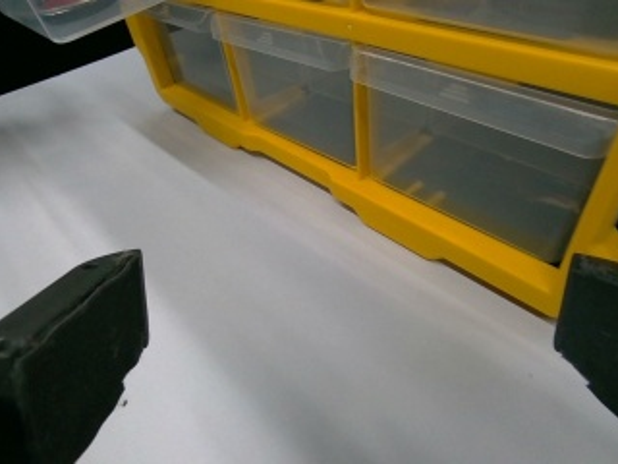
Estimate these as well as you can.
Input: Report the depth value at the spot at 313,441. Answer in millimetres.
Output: 175
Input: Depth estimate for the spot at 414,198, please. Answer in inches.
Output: 9.4
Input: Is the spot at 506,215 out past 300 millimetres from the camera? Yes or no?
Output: No
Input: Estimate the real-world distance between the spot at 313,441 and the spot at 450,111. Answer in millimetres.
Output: 150
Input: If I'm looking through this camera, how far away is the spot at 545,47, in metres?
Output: 0.146
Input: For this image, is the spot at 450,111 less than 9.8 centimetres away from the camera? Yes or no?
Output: No
